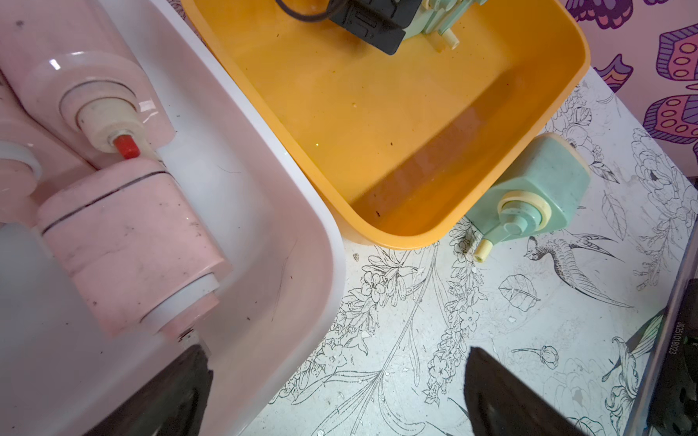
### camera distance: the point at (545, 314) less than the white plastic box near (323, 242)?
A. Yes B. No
B

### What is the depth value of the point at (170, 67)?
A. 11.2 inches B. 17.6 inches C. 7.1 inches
C

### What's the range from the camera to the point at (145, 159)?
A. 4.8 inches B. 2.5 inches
A

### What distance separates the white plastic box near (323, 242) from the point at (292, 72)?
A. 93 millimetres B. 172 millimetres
B

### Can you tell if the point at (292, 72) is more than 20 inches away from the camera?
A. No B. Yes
A

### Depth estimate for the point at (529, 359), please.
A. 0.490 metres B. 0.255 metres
B

